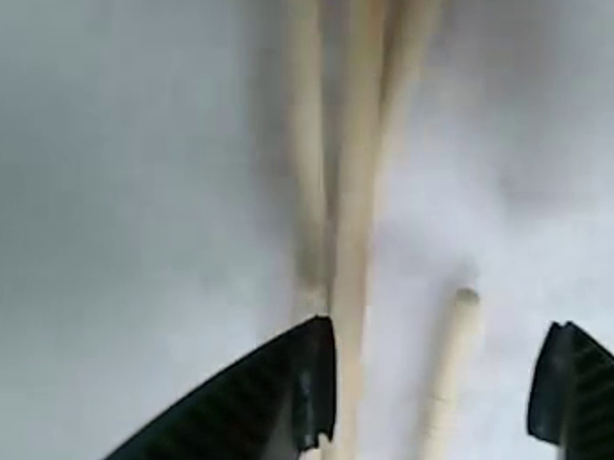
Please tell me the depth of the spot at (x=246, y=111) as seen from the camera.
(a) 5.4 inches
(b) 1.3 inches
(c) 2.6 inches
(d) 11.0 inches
a
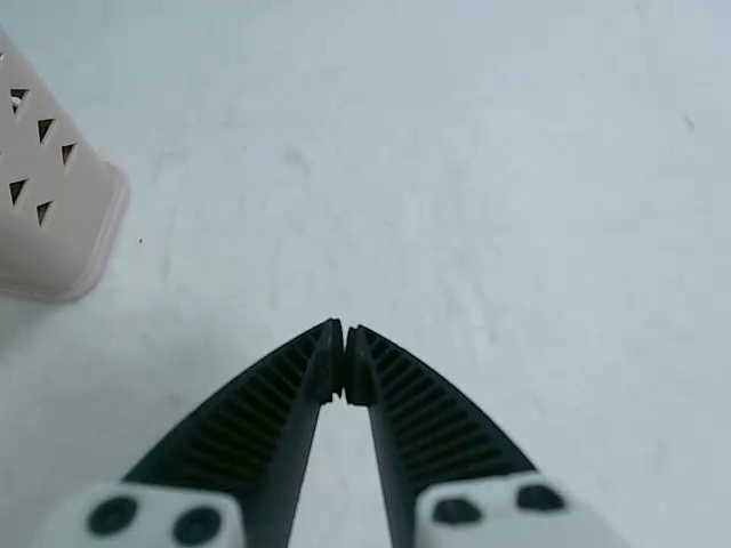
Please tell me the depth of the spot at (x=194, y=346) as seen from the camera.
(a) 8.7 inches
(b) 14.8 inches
a
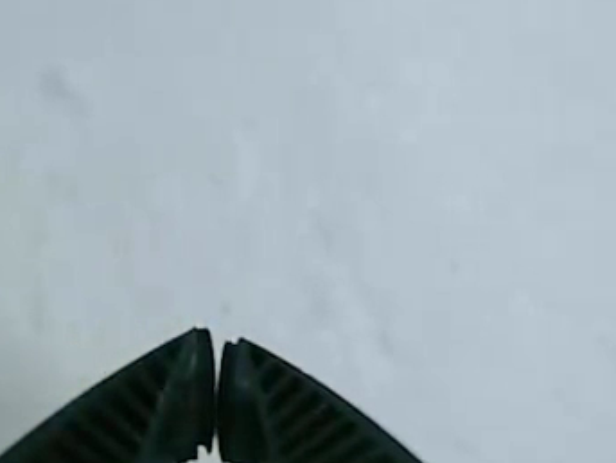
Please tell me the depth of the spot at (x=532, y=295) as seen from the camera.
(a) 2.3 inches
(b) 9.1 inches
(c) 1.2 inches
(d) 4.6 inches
b
